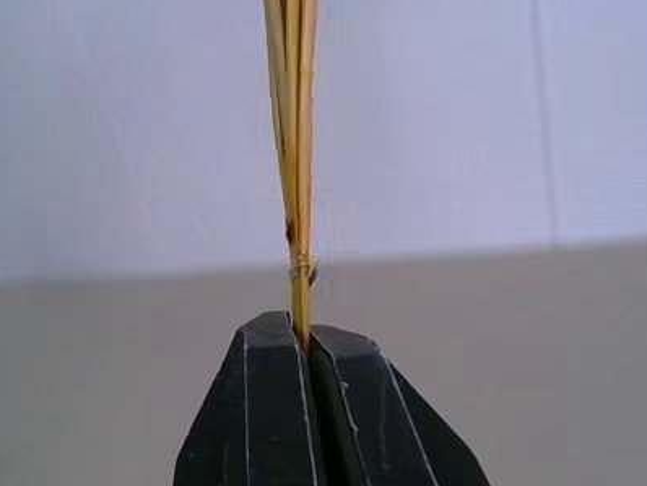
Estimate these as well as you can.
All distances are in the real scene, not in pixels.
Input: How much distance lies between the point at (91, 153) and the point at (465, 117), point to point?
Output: 39.3 centimetres.
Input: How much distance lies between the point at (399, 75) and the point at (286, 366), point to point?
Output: 50.2 centimetres.
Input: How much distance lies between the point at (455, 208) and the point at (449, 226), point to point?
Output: 1.9 centimetres.
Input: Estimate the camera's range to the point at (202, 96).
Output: 60.9 centimetres.
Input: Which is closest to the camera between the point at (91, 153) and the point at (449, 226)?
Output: The point at (449, 226).
